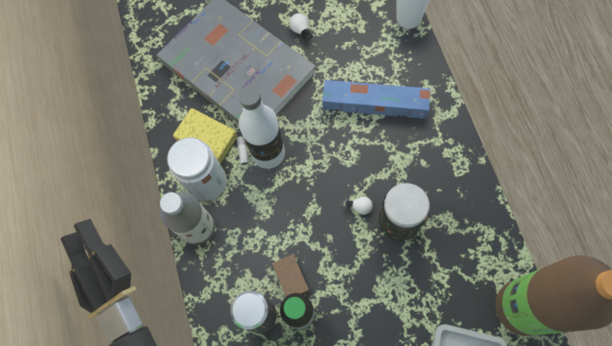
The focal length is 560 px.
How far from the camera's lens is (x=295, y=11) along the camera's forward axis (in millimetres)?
1081

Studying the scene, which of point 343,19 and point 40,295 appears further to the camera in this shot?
point 343,19

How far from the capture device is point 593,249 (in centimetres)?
177.7

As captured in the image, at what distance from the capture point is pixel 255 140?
0.85m

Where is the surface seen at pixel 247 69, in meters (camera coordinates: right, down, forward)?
(-0.106, -0.189, 1.015)

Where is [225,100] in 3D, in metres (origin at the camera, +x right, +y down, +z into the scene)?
(-0.144, -0.130, 0.997)

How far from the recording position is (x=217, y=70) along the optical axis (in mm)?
1017

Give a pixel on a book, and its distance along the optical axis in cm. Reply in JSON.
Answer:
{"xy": [235, 60], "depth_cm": 102.2}

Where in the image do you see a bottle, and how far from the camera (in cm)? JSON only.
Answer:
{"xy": [297, 311], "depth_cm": 78.4}

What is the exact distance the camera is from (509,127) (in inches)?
75.57

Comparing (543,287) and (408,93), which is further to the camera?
(408,93)

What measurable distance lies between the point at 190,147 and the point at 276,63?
0.26m

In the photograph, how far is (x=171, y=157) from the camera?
0.85 metres

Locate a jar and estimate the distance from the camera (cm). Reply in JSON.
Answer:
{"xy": [196, 169], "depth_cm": 84.7}

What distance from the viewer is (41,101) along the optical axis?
1.03 m

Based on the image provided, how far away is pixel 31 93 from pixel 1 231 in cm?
33.6

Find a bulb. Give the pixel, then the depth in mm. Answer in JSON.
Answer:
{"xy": [300, 26], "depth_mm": 1036}

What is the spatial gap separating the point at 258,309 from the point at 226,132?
1.100 ft

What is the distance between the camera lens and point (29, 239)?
824mm

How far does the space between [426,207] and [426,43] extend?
0.36m
